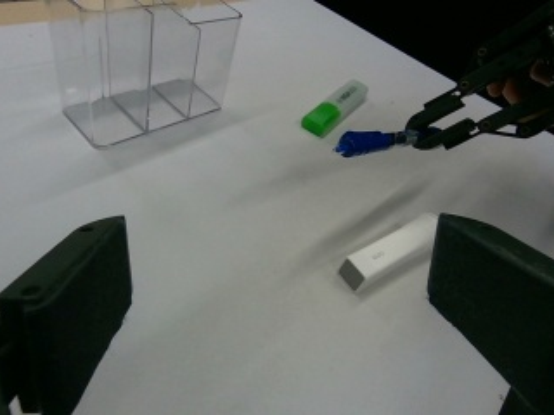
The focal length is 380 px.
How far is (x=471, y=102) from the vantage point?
1.660ft

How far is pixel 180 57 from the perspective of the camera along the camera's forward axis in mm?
269

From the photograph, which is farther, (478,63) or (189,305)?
(478,63)

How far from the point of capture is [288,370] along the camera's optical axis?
202 millimetres

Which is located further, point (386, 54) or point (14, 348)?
point (386, 54)

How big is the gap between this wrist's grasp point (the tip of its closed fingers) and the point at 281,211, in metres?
0.168

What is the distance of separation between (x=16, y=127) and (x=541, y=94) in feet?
1.162

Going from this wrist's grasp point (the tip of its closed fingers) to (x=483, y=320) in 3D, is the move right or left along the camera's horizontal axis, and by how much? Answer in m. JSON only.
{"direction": "right", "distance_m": 0.043}

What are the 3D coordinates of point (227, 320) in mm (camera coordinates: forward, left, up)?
(211, 28, -64)

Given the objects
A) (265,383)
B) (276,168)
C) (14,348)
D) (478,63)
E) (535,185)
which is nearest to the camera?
(14,348)

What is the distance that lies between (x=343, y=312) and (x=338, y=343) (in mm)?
22

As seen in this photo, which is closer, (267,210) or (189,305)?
(189,305)

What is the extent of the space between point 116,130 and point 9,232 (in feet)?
0.341

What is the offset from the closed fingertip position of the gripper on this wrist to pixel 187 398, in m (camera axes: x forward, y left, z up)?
(0.064, 0.045, -0.085)

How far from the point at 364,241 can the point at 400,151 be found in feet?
0.468

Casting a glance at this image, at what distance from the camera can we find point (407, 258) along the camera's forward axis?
10.38 inches

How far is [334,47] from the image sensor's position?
522mm

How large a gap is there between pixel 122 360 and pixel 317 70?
38.9cm

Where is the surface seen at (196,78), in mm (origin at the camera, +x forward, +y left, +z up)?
(296, 64, 103)

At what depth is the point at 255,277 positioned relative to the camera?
0.236 meters

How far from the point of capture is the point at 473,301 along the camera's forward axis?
0.282 feet

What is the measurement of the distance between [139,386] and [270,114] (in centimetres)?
26.6

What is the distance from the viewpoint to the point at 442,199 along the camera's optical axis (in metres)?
0.348

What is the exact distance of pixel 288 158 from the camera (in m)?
0.327

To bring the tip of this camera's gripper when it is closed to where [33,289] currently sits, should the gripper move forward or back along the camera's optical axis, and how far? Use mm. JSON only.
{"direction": "back", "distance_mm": 53}

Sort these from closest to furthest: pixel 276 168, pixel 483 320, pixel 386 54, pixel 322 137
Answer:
pixel 483 320, pixel 276 168, pixel 322 137, pixel 386 54

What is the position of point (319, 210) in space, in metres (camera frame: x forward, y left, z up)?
(0.294, -0.032, -0.002)
